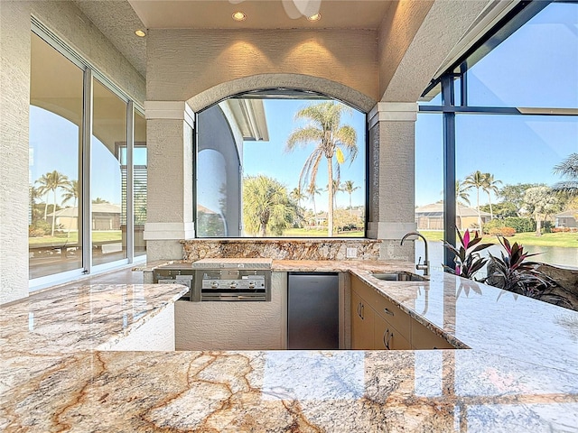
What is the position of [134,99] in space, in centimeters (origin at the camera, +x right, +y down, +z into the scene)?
(-238, -180, 517)

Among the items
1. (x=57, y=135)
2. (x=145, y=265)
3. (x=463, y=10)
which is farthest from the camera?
(x=57, y=135)

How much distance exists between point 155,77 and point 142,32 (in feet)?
3.36

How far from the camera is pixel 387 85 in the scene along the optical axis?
297 centimetres

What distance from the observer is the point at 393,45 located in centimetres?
275

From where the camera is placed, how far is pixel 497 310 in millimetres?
1348

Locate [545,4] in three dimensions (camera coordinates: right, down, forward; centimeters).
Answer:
(240, -200, 315)

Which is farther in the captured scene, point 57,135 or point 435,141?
point 435,141

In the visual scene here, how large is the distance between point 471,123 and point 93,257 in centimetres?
488

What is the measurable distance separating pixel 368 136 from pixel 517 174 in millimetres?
1785

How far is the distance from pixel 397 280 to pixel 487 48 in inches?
116

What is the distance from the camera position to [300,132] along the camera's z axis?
3.54 meters

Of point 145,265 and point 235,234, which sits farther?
point 235,234

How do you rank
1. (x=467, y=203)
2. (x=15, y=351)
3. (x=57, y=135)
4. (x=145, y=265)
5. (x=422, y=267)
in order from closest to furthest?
(x=15, y=351)
(x=422, y=267)
(x=145, y=265)
(x=57, y=135)
(x=467, y=203)

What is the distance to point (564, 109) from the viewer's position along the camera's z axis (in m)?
3.62

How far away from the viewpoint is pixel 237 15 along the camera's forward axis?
9.80 feet

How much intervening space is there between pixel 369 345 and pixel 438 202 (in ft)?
8.33

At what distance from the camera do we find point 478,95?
13.1ft

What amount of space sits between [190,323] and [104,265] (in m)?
2.32

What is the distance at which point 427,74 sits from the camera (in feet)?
8.88

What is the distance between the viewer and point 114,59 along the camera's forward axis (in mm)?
4430

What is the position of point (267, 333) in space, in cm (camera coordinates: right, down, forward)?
(-17, 95, 273)

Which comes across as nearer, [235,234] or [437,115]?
[235,234]
